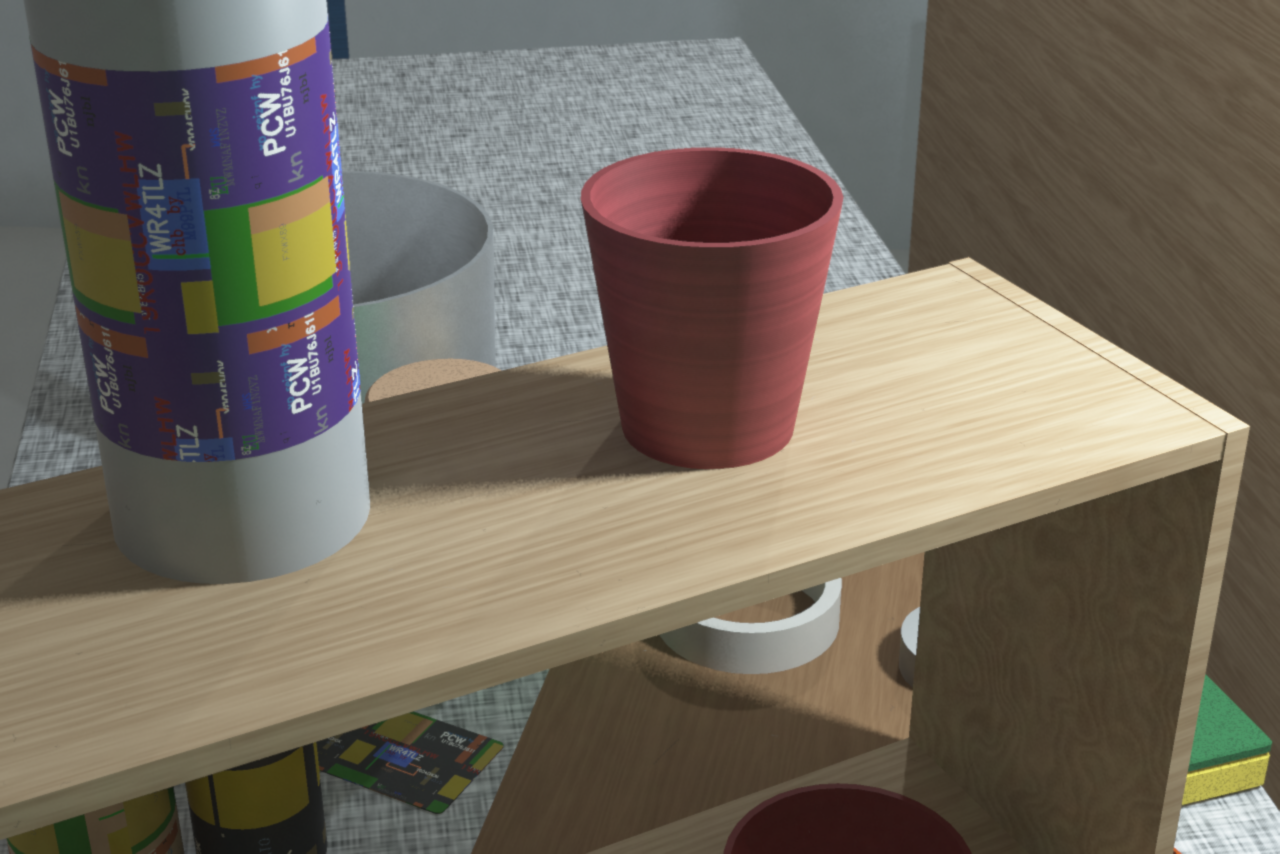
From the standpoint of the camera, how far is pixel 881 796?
0.750 m

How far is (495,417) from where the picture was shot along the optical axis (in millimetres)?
609

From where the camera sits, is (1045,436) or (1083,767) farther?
(1083,767)

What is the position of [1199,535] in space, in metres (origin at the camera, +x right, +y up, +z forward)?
(0.187, -0.036, 0.621)

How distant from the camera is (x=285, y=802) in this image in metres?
0.732

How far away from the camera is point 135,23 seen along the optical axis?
1.462ft

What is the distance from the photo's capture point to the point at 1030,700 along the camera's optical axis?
28.90 inches

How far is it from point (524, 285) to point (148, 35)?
32.32 inches

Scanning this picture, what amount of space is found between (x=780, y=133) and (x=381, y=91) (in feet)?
1.171

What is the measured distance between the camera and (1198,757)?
789 millimetres

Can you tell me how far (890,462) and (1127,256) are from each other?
83.7 centimetres

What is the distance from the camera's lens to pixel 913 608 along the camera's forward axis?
930mm

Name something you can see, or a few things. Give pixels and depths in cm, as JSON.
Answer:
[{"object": "card", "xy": [409, 759], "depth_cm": 82.9}]

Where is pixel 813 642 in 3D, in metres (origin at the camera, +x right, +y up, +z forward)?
(0.083, -0.103, 0.888)

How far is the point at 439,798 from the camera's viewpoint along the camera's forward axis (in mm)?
806

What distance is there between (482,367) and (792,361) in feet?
1.179

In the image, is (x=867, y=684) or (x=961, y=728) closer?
(x=961, y=728)

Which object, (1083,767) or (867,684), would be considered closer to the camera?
(1083,767)
